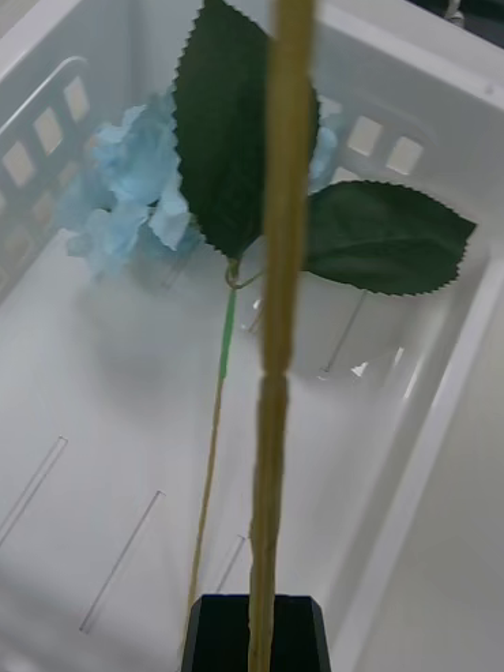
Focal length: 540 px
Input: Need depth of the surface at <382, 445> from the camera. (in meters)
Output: ~0.297 m.
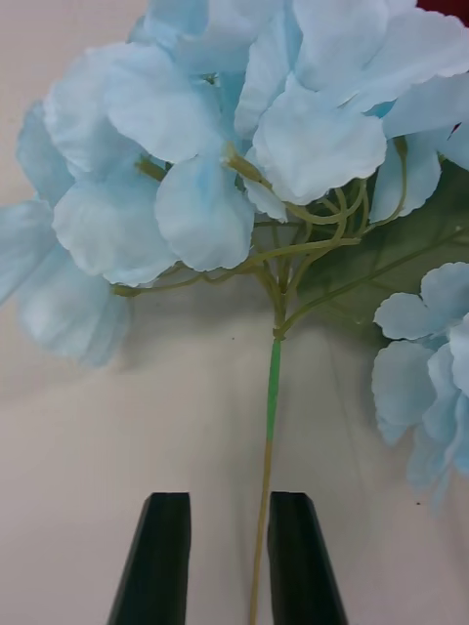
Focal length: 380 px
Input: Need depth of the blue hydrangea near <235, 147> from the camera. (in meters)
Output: ~0.099 m.
